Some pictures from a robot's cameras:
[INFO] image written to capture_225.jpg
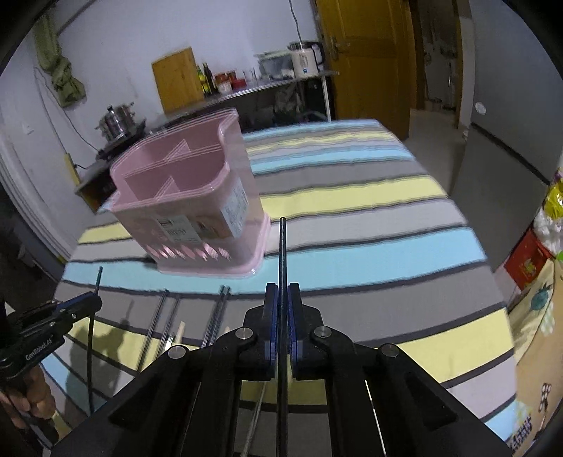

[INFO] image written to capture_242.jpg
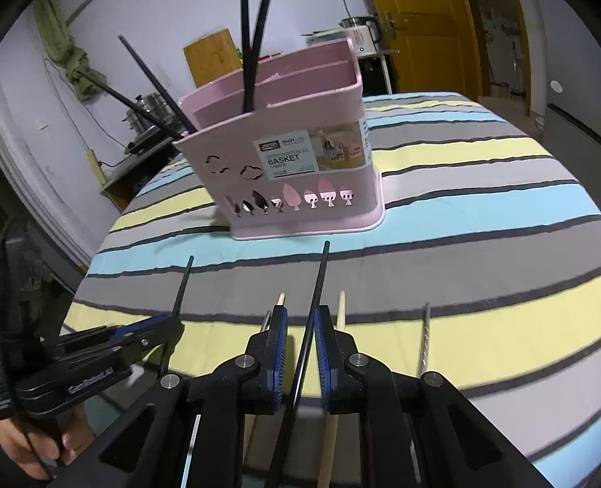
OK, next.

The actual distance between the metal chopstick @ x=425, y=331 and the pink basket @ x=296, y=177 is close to 13.1 cm.
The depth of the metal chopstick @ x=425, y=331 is 12.0 cm.
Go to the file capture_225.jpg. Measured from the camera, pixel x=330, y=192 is 27.4 cm away.
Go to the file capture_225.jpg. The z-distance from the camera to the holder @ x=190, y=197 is 14.6 cm.
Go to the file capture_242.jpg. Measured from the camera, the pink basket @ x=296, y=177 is 16.8 cm away.
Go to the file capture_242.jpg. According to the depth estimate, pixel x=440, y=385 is 6.0 cm from the camera.
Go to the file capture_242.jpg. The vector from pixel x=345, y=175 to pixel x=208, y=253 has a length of 14.8 cm.
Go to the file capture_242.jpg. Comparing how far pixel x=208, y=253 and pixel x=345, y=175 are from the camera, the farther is pixel x=208, y=253.
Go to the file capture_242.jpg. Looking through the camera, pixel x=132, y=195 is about 123.8 cm away.
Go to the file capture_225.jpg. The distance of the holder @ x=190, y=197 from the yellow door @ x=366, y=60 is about 168.7 cm.
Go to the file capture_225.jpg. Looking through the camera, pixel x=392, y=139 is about 35.9 cm away.
